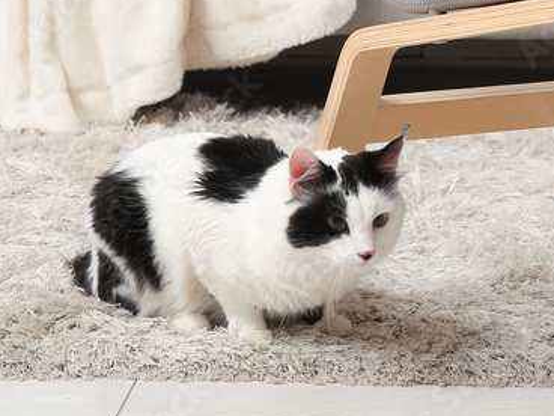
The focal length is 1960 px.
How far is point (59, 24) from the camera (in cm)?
336.9
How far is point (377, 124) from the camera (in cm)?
262.8
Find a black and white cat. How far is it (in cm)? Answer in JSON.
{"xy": [238, 229], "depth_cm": 242.9}
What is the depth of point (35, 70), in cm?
336.0
